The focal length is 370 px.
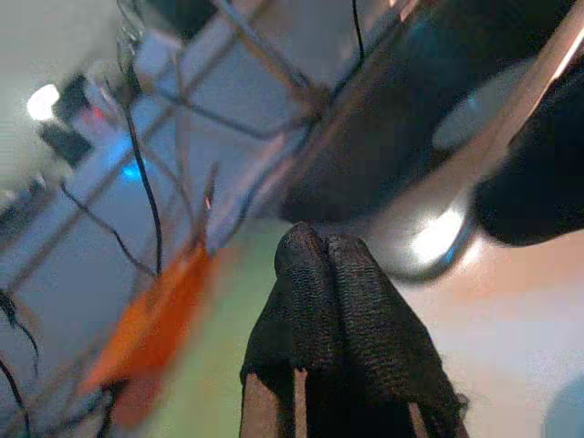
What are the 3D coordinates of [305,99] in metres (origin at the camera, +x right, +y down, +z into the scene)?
(0.015, -0.189, 0.574)

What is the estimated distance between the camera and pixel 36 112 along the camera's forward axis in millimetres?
578

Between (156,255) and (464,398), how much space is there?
49.0 centimetres

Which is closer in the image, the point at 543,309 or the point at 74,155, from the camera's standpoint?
the point at 543,309

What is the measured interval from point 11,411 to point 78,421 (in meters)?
0.09

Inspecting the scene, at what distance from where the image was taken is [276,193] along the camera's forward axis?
553mm

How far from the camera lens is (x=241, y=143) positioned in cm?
60.5

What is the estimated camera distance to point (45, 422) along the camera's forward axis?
0.51m

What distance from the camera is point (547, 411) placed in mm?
112

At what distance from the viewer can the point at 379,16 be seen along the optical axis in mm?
691

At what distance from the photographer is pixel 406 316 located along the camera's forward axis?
65mm

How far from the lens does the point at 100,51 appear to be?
24.48 inches

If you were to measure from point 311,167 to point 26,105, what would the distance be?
0.47m

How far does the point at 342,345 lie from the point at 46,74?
730 mm

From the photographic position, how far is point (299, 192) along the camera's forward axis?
53.1 centimetres

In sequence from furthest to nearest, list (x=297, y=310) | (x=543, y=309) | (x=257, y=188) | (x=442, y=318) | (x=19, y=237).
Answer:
1. (x=257, y=188)
2. (x=19, y=237)
3. (x=442, y=318)
4. (x=543, y=309)
5. (x=297, y=310)

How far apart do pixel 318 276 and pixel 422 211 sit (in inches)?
6.03

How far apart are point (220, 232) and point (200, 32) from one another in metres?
0.32

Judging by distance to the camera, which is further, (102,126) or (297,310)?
(102,126)

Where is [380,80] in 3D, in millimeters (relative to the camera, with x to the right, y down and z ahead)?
(137, -222, 585)

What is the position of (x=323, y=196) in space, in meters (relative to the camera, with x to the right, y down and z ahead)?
(0.041, -0.034, 0.545)

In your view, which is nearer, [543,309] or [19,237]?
[543,309]

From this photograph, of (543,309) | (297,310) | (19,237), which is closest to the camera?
(297,310)
